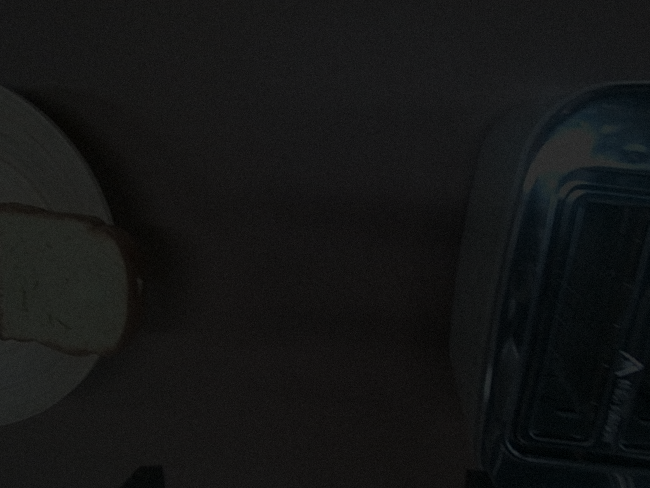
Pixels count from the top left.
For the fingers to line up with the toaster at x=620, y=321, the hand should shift 15.8 centimetres right.
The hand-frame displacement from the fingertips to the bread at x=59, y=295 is 24.0 centimetres left, 2.9 centimetres up and 28.0 centimetres forward.
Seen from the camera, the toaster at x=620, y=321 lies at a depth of 27.8 centimetres.
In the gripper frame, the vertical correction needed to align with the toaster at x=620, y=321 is 3.3 centimetres up.
